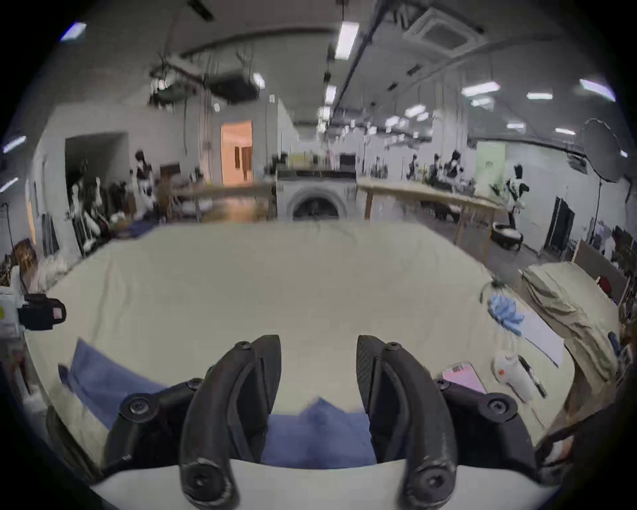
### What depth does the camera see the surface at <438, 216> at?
~3501 mm

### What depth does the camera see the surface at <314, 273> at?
~525 mm

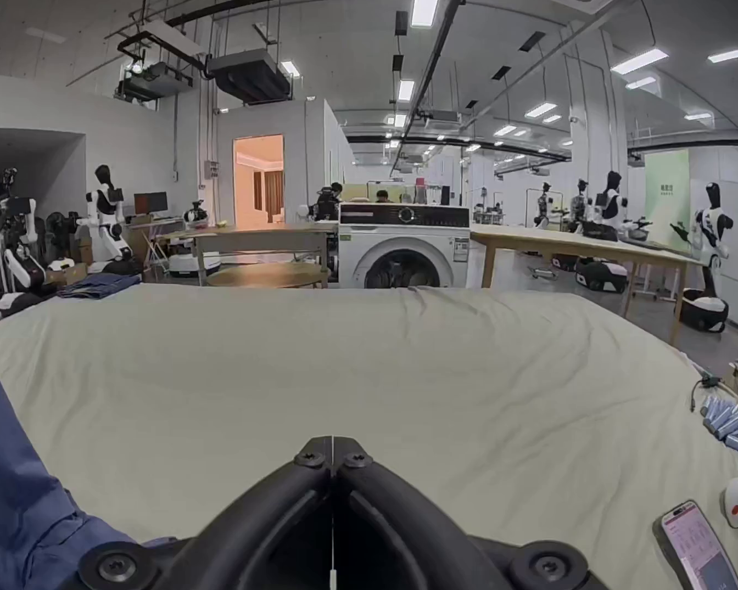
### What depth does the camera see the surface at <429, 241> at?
~1355 mm

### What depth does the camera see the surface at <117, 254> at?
~2891 mm

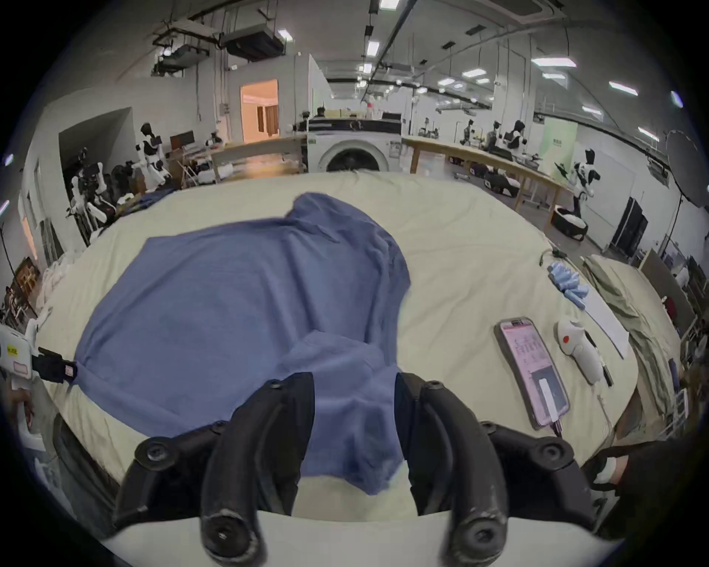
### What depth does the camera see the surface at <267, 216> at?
~491 mm

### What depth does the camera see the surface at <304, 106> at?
~4276 mm

